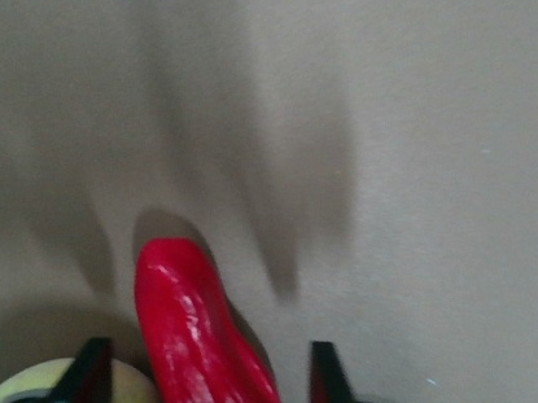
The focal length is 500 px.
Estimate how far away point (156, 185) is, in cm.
16.7
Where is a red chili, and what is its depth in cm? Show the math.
Position in the image: (221, 399)
Opposite edges: (161, 392), (257, 356)
Span in the image = √((257 − 161)² + (392 − 356)²) = 103 px
Physical span ≈ 3.3 cm
Distance from the camera = focal length × physical span ÷ span in the image = 500 × 3.3 ÷ 103 = 16.0 cm
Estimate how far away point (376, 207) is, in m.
0.17
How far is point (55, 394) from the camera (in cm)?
12.4
